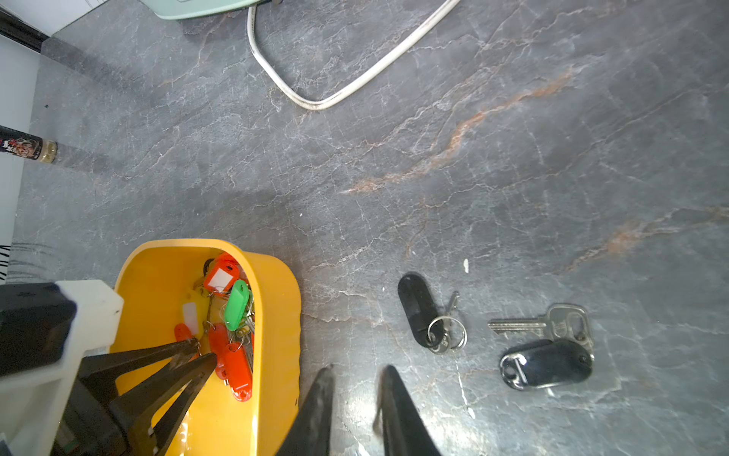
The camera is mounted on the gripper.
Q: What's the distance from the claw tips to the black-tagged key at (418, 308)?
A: 0.099 m
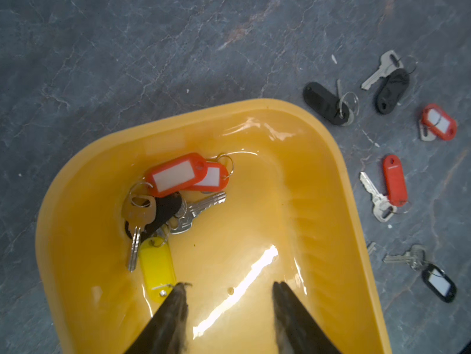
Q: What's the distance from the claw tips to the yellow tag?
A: 0.082 m
